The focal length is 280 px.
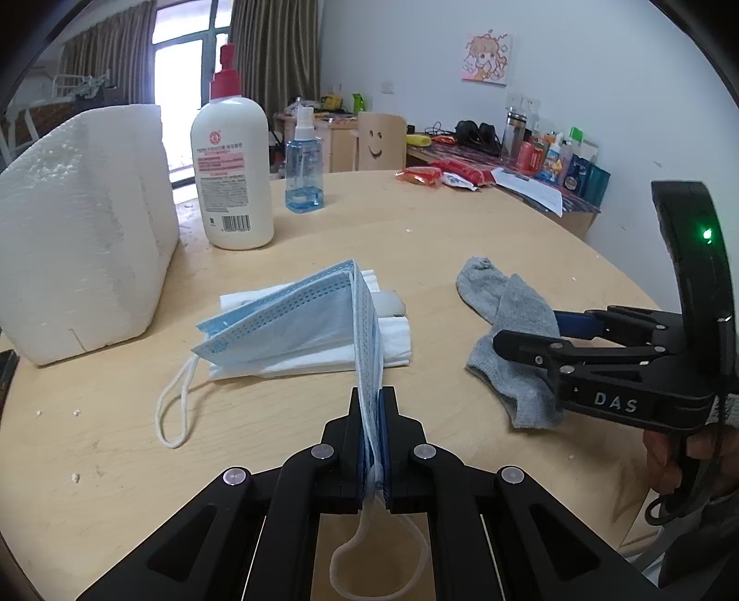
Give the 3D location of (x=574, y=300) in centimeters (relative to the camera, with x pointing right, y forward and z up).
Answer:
(21.2, 24.3, 2.2)

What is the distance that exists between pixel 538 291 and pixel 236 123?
12.13 inches

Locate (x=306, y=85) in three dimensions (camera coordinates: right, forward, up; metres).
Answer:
(-0.758, 2.402, 2.756)

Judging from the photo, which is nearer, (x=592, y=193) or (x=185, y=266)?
(x=185, y=266)

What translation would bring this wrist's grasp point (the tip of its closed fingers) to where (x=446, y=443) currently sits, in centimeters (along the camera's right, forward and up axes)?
(3.9, 0.3, -2.7)

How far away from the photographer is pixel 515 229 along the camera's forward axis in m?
0.353

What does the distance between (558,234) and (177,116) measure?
3804 millimetres

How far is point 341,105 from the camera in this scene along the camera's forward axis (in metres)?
2.131

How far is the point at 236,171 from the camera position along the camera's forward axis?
191 millimetres

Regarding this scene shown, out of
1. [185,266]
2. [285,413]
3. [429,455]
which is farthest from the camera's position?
[185,266]

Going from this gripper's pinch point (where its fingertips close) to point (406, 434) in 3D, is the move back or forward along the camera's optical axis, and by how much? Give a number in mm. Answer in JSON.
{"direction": "back", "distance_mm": 45}

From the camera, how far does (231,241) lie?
238 mm

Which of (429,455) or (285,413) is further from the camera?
(285,413)

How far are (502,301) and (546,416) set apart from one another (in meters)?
0.093

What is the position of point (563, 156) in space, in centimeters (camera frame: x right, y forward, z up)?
(69.6, 72.8, 59.8)

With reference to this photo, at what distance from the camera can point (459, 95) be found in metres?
1.081

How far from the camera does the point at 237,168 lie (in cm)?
18.9

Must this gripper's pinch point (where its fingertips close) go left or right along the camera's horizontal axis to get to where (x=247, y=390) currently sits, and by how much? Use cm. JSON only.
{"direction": "left", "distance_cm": 6.9}

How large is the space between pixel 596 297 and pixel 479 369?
22.4cm

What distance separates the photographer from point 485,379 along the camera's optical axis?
16.3cm

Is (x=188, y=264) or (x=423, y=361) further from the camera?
(x=188, y=264)

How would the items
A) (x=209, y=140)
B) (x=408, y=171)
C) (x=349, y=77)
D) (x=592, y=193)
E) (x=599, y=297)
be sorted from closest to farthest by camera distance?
(x=209, y=140)
(x=599, y=297)
(x=408, y=171)
(x=592, y=193)
(x=349, y=77)

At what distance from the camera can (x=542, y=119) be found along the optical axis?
0.785 m

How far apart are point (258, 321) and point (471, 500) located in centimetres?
11.6

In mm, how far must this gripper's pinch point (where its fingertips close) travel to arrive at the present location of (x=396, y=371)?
38

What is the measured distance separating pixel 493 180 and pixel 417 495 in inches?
24.11

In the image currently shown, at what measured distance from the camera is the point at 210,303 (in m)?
0.192
